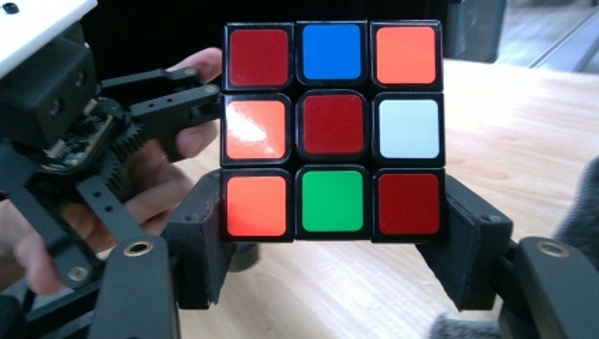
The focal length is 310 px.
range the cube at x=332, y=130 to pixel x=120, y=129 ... 12.7 centimetres
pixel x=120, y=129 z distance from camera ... 15.7 centimetres
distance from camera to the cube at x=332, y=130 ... 8.0 centimetres
